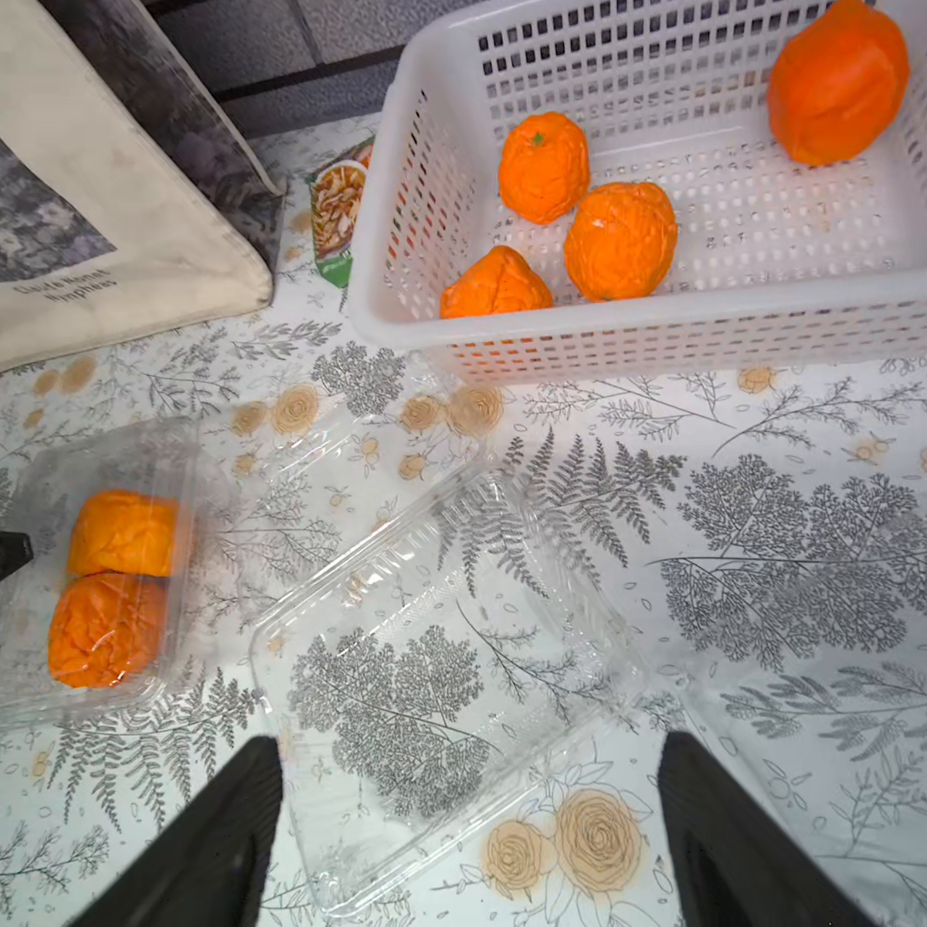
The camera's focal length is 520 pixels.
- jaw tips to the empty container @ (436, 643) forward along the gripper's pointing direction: 166 millimeters
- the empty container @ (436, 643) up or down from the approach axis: Down
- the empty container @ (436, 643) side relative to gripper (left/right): Left
